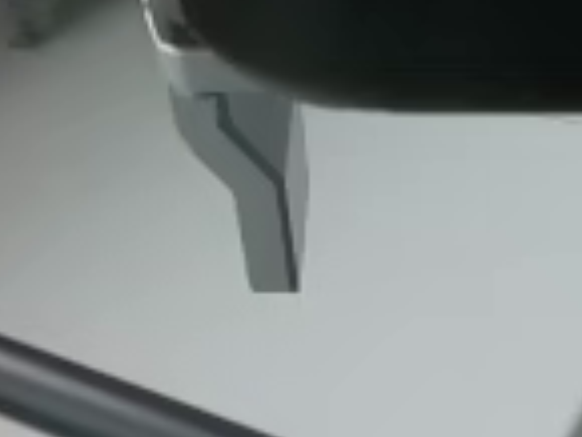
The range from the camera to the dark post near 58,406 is 0.5 m.
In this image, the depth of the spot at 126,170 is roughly 1.8 m.
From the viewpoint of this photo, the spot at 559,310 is 1.4 m away.
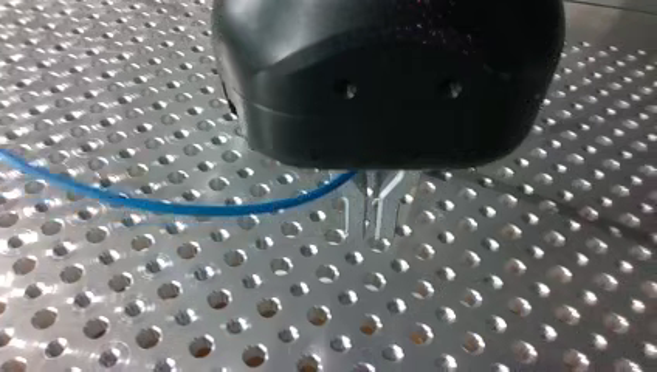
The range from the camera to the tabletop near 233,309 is 0.2 m.
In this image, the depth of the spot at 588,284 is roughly 0.2 m.
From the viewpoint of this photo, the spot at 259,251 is 0.2 m away.
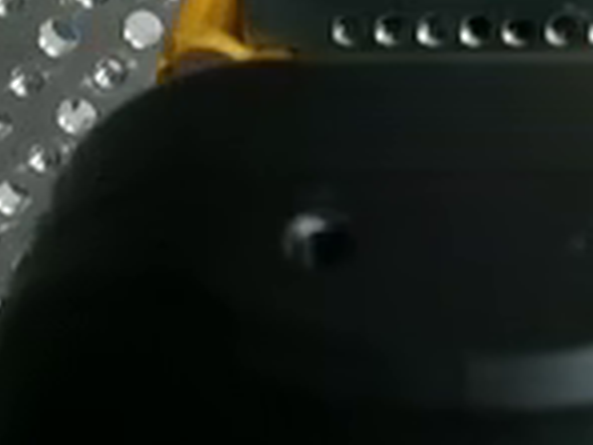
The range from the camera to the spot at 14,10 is 0.3 m.
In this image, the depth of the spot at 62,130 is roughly 0.3 m.
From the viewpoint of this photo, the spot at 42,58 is 0.3 m away.
